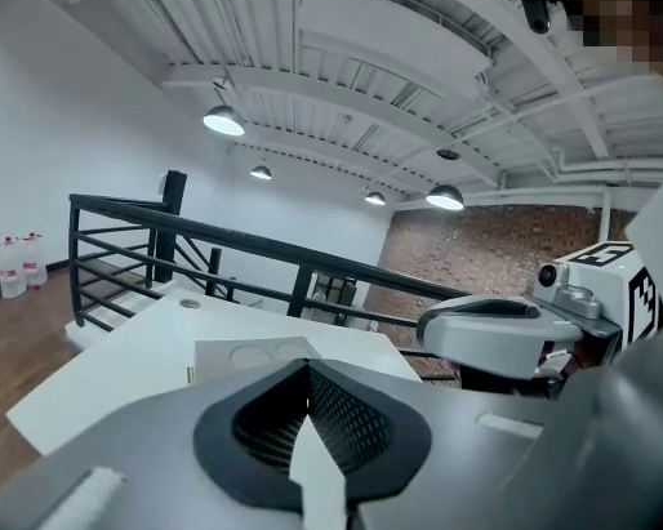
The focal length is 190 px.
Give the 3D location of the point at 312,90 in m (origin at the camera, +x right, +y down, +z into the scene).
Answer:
(-0.175, -2.243, 2.013)

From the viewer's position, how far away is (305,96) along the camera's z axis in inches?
79.31

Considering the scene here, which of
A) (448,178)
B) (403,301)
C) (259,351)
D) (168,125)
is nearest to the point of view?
(259,351)

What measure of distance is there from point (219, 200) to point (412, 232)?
5553 millimetres

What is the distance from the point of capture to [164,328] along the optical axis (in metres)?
0.357

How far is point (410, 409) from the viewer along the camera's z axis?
5.7 centimetres

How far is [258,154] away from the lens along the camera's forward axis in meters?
4.951

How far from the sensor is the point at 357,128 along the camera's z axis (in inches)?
123.44

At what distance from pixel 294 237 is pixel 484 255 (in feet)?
15.108

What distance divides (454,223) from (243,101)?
4.811 meters

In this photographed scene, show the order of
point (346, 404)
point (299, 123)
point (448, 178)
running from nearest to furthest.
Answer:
point (346, 404), point (299, 123), point (448, 178)

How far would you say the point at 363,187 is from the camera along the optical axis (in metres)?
5.883

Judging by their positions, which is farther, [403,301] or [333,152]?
[403,301]

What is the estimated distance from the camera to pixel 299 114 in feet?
9.896

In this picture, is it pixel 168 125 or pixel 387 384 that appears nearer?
pixel 387 384

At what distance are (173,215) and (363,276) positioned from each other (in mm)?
900

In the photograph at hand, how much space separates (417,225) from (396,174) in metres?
1.513

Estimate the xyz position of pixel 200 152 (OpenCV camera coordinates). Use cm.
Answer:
(-281.0, -251.9, 336.5)

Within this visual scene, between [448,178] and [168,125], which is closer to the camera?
[168,125]

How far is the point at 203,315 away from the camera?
478 mm

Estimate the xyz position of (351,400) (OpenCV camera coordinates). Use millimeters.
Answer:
(9, 55, 70)

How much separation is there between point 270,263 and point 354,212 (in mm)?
3000

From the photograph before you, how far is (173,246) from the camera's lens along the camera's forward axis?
1.682 metres
